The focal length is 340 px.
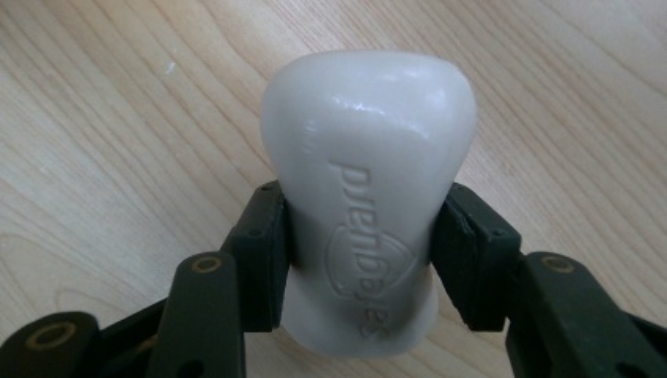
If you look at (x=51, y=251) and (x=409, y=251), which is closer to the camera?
(x=409, y=251)

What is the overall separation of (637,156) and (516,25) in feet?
0.22

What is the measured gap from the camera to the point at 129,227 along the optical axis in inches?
4.98

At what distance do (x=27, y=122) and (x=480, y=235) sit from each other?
0.15 m

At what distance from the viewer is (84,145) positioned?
0.12 metres

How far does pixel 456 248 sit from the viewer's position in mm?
80

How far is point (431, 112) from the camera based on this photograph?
2.89 inches

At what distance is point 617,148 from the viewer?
0.13 meters

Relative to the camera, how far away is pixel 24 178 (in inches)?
4.90

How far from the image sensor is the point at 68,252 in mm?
127

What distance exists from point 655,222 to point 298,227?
0.14 m

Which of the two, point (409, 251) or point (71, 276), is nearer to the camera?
point (409, 251)

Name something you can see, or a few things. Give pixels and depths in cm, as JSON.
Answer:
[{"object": "soap bar", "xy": [365, 189], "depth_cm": 7.8}, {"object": "wooden table", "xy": [101, 142], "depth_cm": 12.4}]

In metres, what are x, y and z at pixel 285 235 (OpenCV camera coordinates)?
(-0.012, 0.012, 0.089)

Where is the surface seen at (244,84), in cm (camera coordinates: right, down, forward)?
(-3.2, -3.8, 12.4)

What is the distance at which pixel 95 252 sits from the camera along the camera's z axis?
0.13m

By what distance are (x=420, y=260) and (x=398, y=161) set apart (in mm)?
29

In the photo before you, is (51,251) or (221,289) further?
(51,251)
